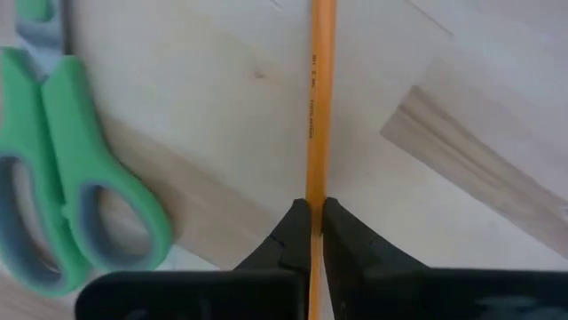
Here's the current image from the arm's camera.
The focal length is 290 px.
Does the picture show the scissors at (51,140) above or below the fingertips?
Above.
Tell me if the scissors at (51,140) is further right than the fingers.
No.
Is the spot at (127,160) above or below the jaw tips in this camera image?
Above.
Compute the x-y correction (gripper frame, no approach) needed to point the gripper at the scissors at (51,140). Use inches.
4.0 left; 1.0 up
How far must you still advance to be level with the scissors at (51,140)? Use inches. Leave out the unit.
0.4
